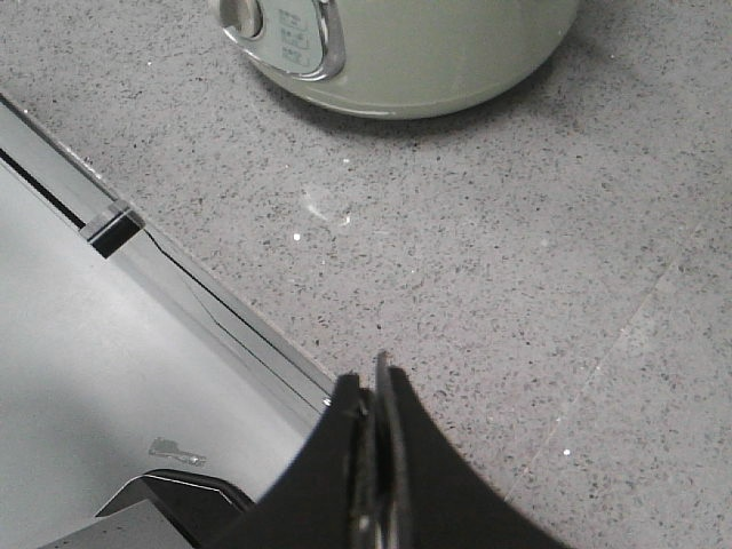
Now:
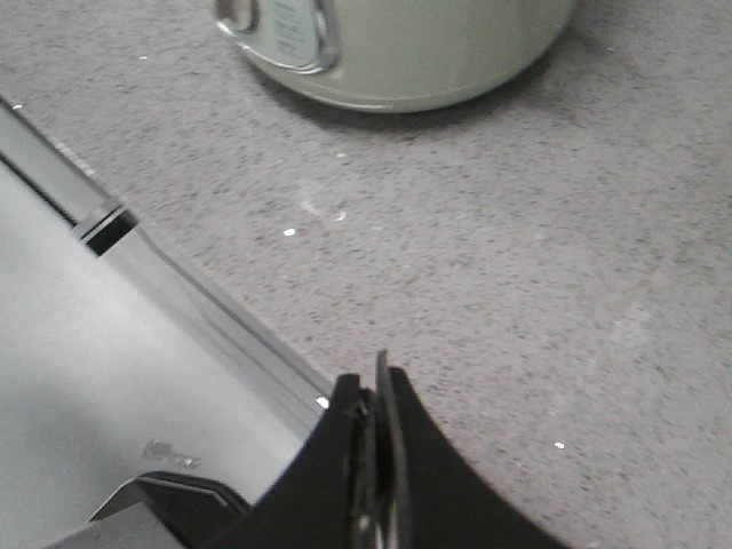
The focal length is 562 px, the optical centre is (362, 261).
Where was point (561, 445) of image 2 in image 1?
[568, 452]
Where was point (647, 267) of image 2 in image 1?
[652, 274]
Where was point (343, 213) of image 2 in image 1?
[349, 218]
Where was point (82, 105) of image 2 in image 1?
[89, 110]
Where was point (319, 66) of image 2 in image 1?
[324, 73]
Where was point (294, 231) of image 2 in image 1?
[301, 236]
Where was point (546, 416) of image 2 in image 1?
[552, 423]
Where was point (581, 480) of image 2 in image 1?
[589, 488]
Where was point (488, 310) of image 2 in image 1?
[494, 316]
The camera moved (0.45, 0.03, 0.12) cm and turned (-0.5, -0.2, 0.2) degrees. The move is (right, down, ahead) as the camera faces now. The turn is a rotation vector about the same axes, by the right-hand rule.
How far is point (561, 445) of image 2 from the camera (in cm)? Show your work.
Match in image 1: (568, 452)
Lens distortion: small
Corrected for the turn = (568, 452) rotated by (0.5, 0.2, -0.2) degrees = (570, 446)
Disparity in x = 570 − 561 = 9 px, too small to triangulate
Depth by eye ≈ 27.7 cm
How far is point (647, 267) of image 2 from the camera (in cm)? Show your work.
Match in image 1: (652, 274)
Lens distortion: small
Corrected for the turn = (652, 274) rotated by (0.5, 0.2, -0.2) degrees = (654, 268)
Disparity in x = 654 − 647 = 7 px, too small to triangulate
Depth by eye ≈ 31.9 cm
